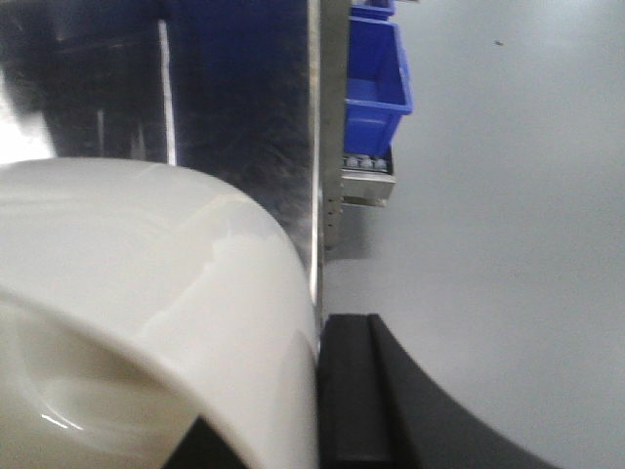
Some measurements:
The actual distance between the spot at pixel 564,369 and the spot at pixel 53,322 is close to one hundred twenty-four centimetres.
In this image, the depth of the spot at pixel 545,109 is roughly one hundred seventy-three centimetres.
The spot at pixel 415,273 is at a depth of one hundred twenty-seven centimetres.
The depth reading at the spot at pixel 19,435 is fourteen centimetres.
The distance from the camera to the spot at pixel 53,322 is fourteen centimetres.
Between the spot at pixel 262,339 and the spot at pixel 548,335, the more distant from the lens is the spot at pixel 548,335.
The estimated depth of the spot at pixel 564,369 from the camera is one hundred fourteen centimetres.
